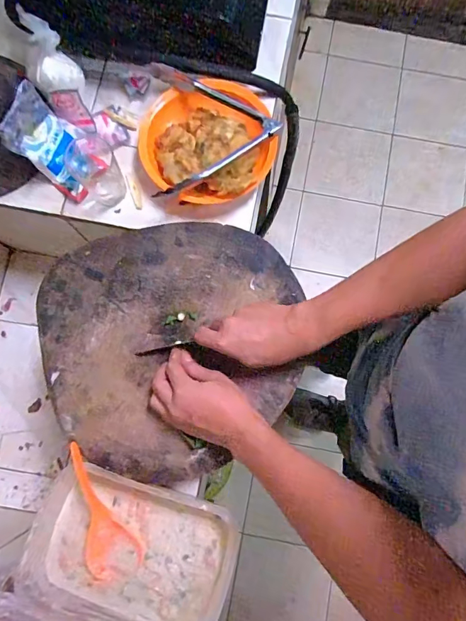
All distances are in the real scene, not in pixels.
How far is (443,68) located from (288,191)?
775 millimetres

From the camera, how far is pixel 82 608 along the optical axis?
0.507 meters

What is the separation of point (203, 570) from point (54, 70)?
2.388 ft

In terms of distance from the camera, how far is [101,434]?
0.530 meters

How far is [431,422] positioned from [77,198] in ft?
1.910

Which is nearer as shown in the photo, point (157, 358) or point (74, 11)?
point (157, 358)

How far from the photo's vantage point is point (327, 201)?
146.6 centimetres

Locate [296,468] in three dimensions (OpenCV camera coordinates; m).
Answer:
(0.066, 0.163, 0.410)

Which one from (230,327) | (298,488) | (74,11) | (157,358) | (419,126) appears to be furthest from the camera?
(419,126)

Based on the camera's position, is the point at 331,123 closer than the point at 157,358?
No

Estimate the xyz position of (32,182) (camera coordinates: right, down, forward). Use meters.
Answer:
(-0.316, -0.201, 0.661)

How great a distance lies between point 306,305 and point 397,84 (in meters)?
1.466

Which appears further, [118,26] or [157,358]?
[118,26]

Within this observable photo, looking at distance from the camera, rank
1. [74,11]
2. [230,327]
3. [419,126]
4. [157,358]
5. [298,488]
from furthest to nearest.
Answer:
1. [419,126]
2. [74,11]
3. [157,358]
4. [230,327]
5. [298,488]

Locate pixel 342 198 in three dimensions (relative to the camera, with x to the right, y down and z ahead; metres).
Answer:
(0.406, -0.406, 1.470)

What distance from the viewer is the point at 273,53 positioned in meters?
0.767

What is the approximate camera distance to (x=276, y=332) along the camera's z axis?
18.29 inches

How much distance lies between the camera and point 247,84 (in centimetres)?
66.0

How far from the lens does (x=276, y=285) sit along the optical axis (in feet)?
1.849

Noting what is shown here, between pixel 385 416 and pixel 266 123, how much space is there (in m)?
0.451

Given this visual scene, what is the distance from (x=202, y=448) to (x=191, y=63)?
0.578m

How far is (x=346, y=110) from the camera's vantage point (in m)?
1.523

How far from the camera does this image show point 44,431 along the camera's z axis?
2.857ft
